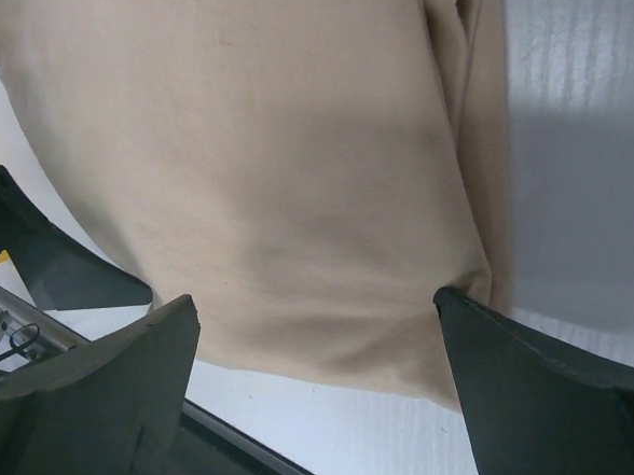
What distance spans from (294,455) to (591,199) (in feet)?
0.78

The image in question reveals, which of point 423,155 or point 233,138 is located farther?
point 233,138

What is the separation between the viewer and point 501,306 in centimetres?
14.4

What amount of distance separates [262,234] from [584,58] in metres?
0.14

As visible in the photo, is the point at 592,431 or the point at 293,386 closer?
the point at 592,431

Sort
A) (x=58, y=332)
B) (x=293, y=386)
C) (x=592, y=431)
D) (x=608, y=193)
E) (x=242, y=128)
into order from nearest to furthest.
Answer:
(x=592, y=431) → (x=608, y=193) → (x=242, y=128) → (x=293, y=386) → (x=58, y=332)

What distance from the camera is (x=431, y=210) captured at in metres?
0.15

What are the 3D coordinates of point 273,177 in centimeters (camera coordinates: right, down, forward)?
(-2.0, -2.7, 19.2)

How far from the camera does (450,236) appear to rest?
0.14m

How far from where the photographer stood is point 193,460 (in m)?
0.36

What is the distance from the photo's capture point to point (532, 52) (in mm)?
115

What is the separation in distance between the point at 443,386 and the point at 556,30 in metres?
0.13

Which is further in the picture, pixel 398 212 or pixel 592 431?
pixel 398 212

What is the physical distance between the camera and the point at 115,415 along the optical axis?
0.293ft

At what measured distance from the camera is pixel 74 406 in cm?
7.5

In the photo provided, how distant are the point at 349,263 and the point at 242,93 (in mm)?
87

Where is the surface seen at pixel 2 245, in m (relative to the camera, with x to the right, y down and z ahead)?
(-0.187, 0.005, 0.252)

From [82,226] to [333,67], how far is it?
23.6cm

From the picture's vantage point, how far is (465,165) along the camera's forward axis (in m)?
0.14

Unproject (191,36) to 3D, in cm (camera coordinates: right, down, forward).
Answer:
(-5.5, -8.8, 18.6)

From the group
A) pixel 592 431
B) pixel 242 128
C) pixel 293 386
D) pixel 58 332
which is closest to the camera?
pixel 592 431

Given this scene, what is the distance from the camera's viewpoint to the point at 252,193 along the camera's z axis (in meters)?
0.20

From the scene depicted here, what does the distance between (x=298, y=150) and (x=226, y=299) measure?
4.26 inches
